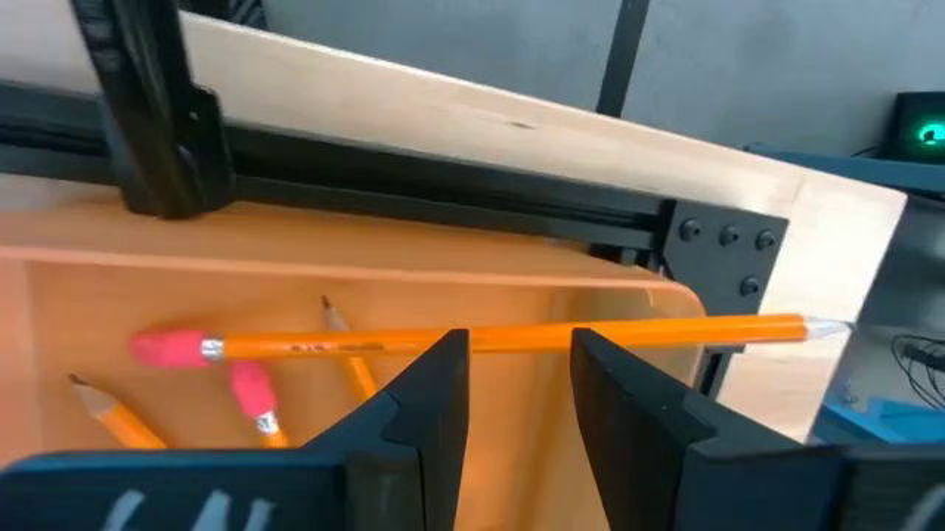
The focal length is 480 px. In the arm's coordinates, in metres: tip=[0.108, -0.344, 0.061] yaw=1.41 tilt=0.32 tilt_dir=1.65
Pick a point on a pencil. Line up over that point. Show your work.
Pencil: at (488, 339)
Going straight down, the gripper lands at: (450, 264)
Offset right in the picture ~ -0.003 m
Offset up in the picture ~ -0.007 m
Picture right, in the arm's axes = (cos(yaw), sin(yaw)) = (cos(1.41), sin(1.41)) = (0.160, 0.987)
Picture up, in the arm's axes = (-sin(yaw), cos(yaw)) = (-0.987, 0.160)
Move = offset right * picture right + offset up * picture up = -0.003 * (0.160, 0.987) + (-0.007) * (-0.987, 0.160) = (0.006, -0.004) m
Goal = tip + move = (0.108, -0.344) + (0.006, -0.004) = (0.114, -0.348) m
Distance to move = sqrt(0.006**2 + (-0.004)**2) = 0.007 m
Lined up already (within 0.02 m)? 0.007 < 0.02, so yes
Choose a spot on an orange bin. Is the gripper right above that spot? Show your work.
Orange bin: at (61, 319)
Going straight down, the gripper lands at: (450, 264)
Offset right in the picture ~ -0.118 m
Offset up in the picture ~ -0.005 m
Picture right, in the arm's axes = (cos(yaw), sin(yaw)) = (cos(1.41), sin(1.41)) = (0.160, 0.987)
Picture up, in the arm's axes = (-sin(yaw), cos(yaw)) = (-0.987, 0.160)
Move = offset right * picture right + offset up * picture up = -0.118 * (0.160, 0.987) + (-0.005) * (-0.987, 0.160) = (-0.014, -0.117) m
Goal = tip + move = (0.108, -0.344) + (-0.014, -0.117) = (0.094, -0.461) m
Distance to move = sqrt((-0.014)**2 + (-0.117)**2) = 0.118 m
Lined up (within 0.02 m)? 0.118 >= 0.02, so no
